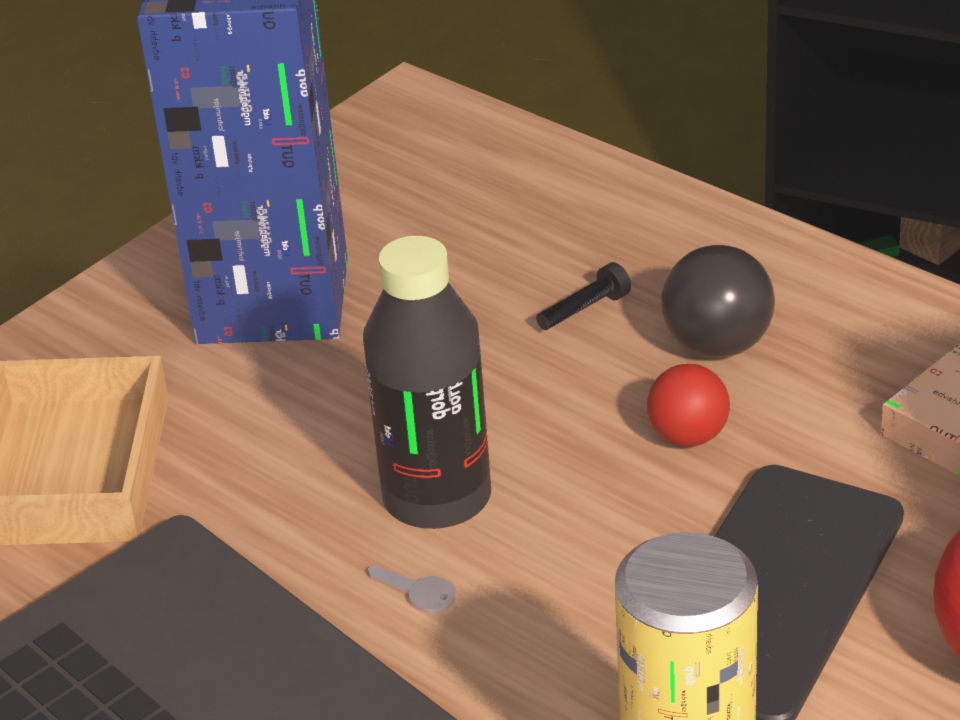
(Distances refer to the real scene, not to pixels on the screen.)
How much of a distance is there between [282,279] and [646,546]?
364mm

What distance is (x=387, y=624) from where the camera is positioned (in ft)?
3.41

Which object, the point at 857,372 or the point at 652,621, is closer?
the point at 652,621

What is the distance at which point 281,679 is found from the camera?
3.280 ft

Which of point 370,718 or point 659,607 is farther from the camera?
point 370,718

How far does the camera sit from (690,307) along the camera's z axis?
113.9cm

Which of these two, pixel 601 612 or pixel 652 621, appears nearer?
pixel 652 621

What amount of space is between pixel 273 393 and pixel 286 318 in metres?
0.04

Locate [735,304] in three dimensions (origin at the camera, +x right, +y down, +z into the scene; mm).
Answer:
(125, -27, 1134)

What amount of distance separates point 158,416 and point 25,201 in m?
1.65

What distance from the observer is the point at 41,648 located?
102.2cm

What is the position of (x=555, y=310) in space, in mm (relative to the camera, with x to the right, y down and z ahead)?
(39, -25, 1189)

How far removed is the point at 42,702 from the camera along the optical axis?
1.00 metres

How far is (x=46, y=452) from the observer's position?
3.748ft

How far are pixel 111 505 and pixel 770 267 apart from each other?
14.84 inches

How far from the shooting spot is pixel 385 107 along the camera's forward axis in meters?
1.38

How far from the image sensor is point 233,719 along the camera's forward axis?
0.98 meters
